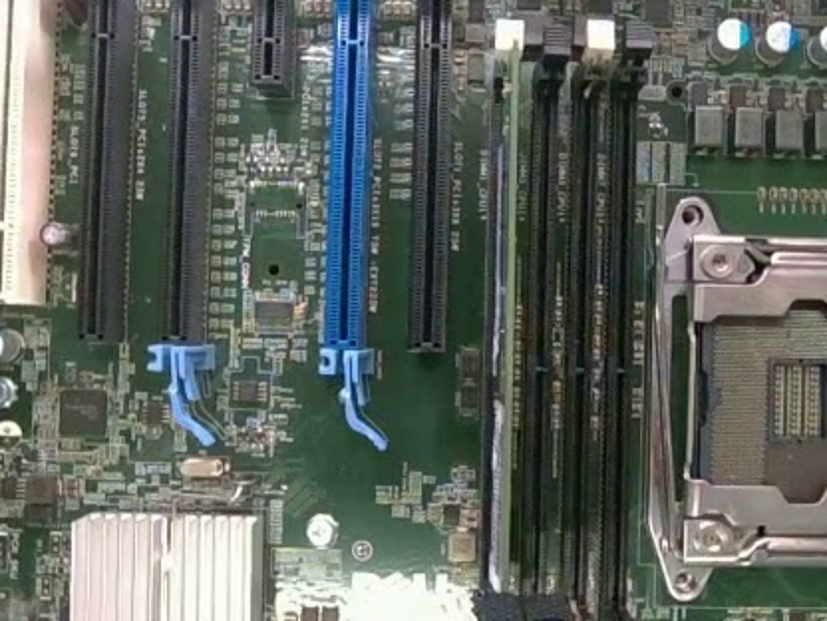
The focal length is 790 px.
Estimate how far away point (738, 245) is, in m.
0.199
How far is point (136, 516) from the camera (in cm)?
19.2
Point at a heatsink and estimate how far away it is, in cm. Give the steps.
Pixel: (164, 586)
Endpoints: (70, 606), (259, 606)
Apparent size = 259 - 70 = 189 px
Real size ≈ 4.5 cm
Distance from the camera = focal length * real size / apparent size = 790 * 4.5 / 189 = 18.8 cm
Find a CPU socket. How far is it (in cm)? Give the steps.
Pixel: (800, 432)
Endpoints: (805, 565), (808, 239)
Apparent size = sqrt((808 - 805)^2 + (565 - 239)^2) = 326 px
Real size ≈ 8.3 cm
Distance from the camera = focal length * real size / apparent size = 790 * 8.3 / 326 = 20.1 cm
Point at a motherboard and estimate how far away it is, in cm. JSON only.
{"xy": [420, 229], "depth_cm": 19.4}
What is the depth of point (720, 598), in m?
0.201
